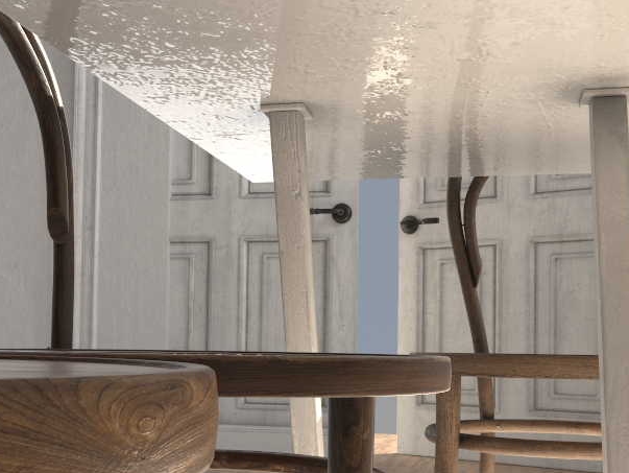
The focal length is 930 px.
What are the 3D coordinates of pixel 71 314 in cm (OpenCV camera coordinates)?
(-27, 9, 99)

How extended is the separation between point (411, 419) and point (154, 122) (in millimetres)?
1653

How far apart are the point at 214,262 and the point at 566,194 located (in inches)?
55.7

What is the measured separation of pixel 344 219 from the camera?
145 inches

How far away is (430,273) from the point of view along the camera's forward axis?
13.0ft

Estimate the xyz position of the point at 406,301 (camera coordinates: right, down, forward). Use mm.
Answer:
(394, 279, 3994)

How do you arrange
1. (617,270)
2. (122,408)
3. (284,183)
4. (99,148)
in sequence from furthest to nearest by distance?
(99,148)
(284,183)
(617,270)
(122,408)

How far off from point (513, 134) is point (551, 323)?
2.49 metres

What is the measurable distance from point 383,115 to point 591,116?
0.83 feet

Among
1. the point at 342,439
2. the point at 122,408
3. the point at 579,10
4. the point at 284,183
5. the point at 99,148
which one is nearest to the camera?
the point at 122,408

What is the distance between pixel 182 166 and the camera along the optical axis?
3880 millimetres

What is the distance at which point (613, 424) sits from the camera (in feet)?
2.95

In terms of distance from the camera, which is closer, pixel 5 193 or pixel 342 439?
pixel 342 439

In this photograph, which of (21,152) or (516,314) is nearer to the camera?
(516,314)

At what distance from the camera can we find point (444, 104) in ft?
3.73

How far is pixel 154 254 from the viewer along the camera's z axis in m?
3.82

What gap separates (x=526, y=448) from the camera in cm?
120

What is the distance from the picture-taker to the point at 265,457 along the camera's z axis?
39.1 inches

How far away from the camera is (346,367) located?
66cm

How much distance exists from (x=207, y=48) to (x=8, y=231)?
10.7ft

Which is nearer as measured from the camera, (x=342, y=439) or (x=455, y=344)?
(x=342, y=439)

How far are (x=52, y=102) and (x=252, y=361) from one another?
53 centimetres

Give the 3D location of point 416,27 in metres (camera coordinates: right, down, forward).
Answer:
(0.09, -0.19, 0.87)
